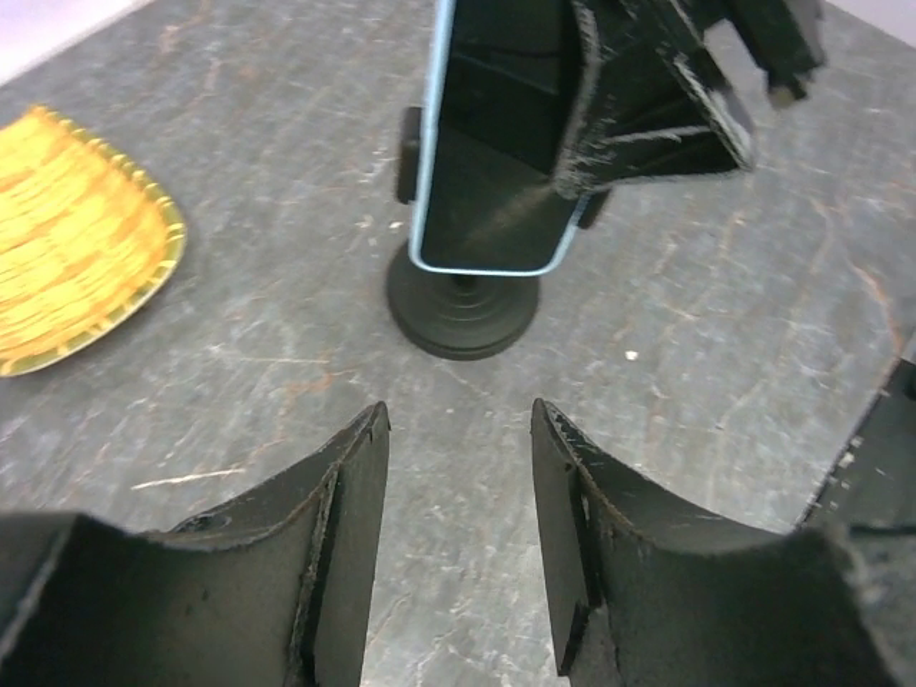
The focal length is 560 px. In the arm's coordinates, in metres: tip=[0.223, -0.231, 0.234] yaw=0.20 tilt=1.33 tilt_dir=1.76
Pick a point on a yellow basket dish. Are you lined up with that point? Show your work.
Yellow basket dish: pixel (93, 235)
Going straight down, the gripper lands at: (457, 529)
Gap right in the image: about -0.272 m
Gap up in the image: about 0.207 m
Image right, in the arm's axes = (cos(yaw), sin(yaw)) = (cos(0.20), sin(0.20)) = (0.980, 0.199)
Image up, in the arm's axes = (-sin(yaw), cos(yaw)) = (-0.199, 0.980)
Move = gap right * image right + gap up * image up = -0.272 * (0.980, 0.199) + 0.207 * (-0.199, 0.980) = (-0.308, 0.149) m
Goal = tip + move = (0.223, -0.231) + (-0.308, 0.149) = (-0.085, -0.082) m
Length of the move = sqrt((-0.308)^2 + 0.149^2) = 0.342 m
Lined up (within 0.02 m)? 0.342 >= 0.02, so no
